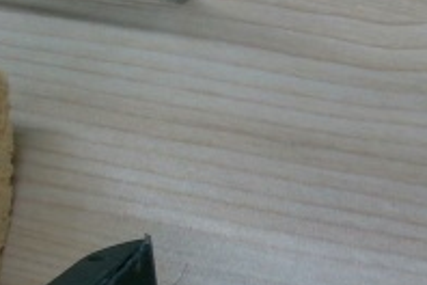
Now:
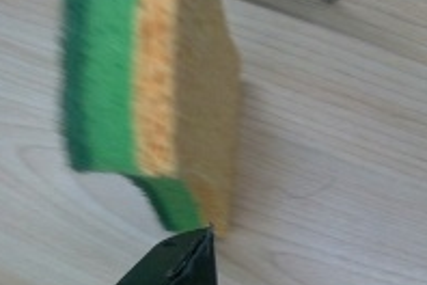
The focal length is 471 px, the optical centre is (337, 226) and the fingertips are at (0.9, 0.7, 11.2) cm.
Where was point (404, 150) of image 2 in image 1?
[316, 199]
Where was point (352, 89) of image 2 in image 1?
[219, 115]
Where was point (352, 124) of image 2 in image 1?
[220, 169]
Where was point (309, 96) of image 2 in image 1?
[146, 134]
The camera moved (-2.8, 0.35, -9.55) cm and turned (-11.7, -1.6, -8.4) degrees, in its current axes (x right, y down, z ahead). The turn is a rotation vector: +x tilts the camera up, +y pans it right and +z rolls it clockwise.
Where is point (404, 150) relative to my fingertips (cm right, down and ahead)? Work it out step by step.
In image 1: (316, 199)
Lens distortion: small
Corrected for the turn = (316, 199) rotated by (11.7, 1.6, 8.4) degrees = (340, 98)
Disparity in x = 340 - 404 = -64 px
Pixels from centre = 340 - 337 = 3 px
Depth = (focal length · move right - pixels from centre · move ahead) / disparity = (471 · (-2.8) - 3 · (-9.55)) / (-64) = (-1318.8 - (-28.65)) / (-64) = -1290.15 / (-64) = 20.2 cm
Right of the camera = (x - centre x) · depth / focal length = (404 - 337) · 20.2 / 471 = 2.9 cm
Down from the camera = (y - centre y) · depth / focal length = (150 - 226) · 20.2 / 471 = -3.3 cm
Offset = (right, down, depth) - fingertips = (2.9, -3.3, 20.2) - (0.9, 0.7, 11.2) = (2.0, -4.0, 9.0) cm
Would closing now pinch that exact spot? no
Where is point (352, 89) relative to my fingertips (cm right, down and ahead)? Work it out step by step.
In image 1: (219, 115)
Lens distortion: small
Corrected for the turn = (219, 115) rotated by (11.7, 1.6, 8.4) degrees = (250, -9)
Disparity in x = 250 - 352 = -102 px
Pixels from centre = 250 - 337 = -87 px
Depth = (focal length · move right - pixels from centre · move ahead) / disparity = (471 · (-2.8) - (-87) · (-9.55)) / (-102) = (-1318.8 - 830.85) / (-102) = -2149.65 / (-102) = 21.1 cm
Right of the camera = (x - centre x) · depth / focal length = (352 - 337) · 21.1 / 471 = 0.7 cm
Down from the camera = (y - centre y) · depth / focal length = (89 - 226) · 21.1 / 471 = -6.1 cm
Offset = (right, down, depth) - fingertips = (0.7, -6.1, 21.1) - (0.9, 0.7, 11.2) = (-0.2, -6.8, 9.9) cm
Would closing now pinch that exact spot? no
